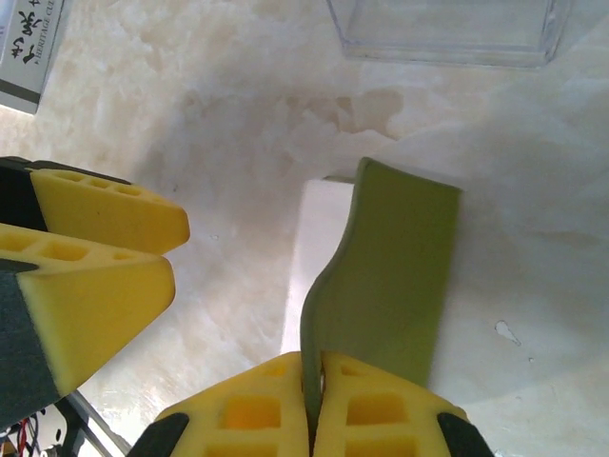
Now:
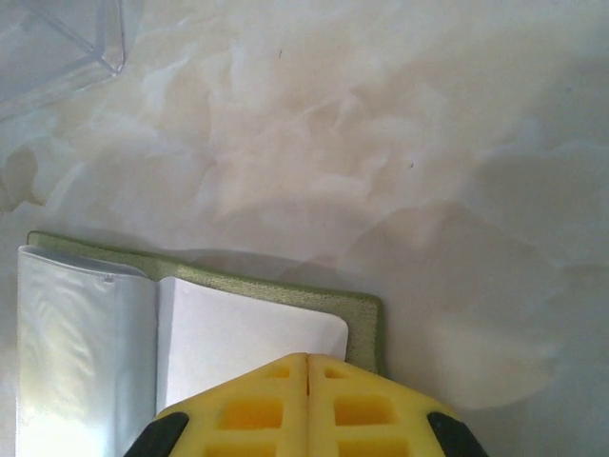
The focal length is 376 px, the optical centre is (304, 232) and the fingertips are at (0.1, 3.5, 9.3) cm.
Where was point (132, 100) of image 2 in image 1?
[545, 92]
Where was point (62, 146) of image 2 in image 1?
[440, 101]
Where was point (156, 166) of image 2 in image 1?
[551, 150]
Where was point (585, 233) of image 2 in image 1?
out of view
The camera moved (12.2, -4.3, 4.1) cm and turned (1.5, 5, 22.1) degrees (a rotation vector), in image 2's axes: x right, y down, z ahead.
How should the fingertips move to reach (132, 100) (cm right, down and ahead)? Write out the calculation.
Same point in image 1: (545, 92)
Lens distortion: small
With the camera's turn undone = (545, 92) rotated by (-1.5, -5, -22.1) degrees = (436, 39)
Disparity in x = 436 − 132 = 304 px
Pixels from centre = 436 − 304 = 132 px
Depth = (focal length × move right − pixels from centre × move ahead) / disparity = (376 × 12.2 − 132 × 4.1) / 304 = (4587.2 − 541.2) / 304 = 4046 / 304 = 13.3 cm
Right of the camera = (x − centre x) × depth / focal length = (132 − 304) × 13.3 / 376 = -6.1 cm
Down from the camera = (y − centre y) × depth / focal length = (100 − 232) × 13.3 / 376 = -4.7 cm
From the fingertips = (right, down, depth) − fingertips = (-6.1, -4.7, 13.3) − (0.1, 3.5, 9.3) = (-6.2, -8.2, 4.0) cm
Would closing now pinch that exact spot? no
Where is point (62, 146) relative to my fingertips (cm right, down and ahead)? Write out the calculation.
Same point in image 1: (440, 101)
Lens distortion: small
With the camera's turn undone = (440, 101) rotated by (-1.5, -5, -22.1) degrees = (349, 80)
Disparity in x = 349 − 62 = 287 px
Pixels from centre = 349 − 304 = 45 px
Depth = (focal length × move right − pixels from centre × move ahead) / disparity = (376 × 12.2 − 45 × 4.1) / 287 = (4587.2 − 184.5) / 287 = 4402.7 / 287 = 15.3 cm
Right of the camera ≈ -10.0 cm
Down from the camera ≈ -3.6 cm
From the fingertips = (right, down, depth) − fingertips = (-10.0, -3.6, 15.3) − (0.1, 3.5, 9.3) = (-10.1, -7.1, 6.0) cm
Would closing now pinch that exact spot? no
